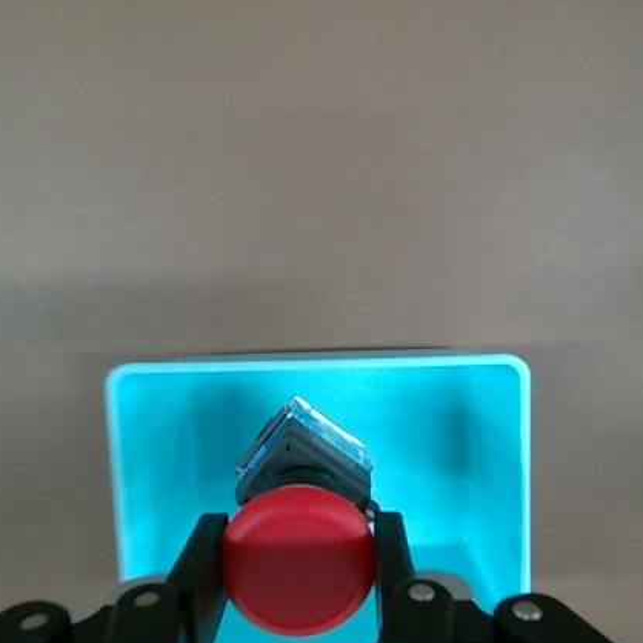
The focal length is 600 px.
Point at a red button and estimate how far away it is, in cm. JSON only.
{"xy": [297, 553], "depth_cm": 13.8}
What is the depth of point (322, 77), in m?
0.26
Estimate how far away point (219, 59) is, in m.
0.26
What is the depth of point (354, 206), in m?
0.26
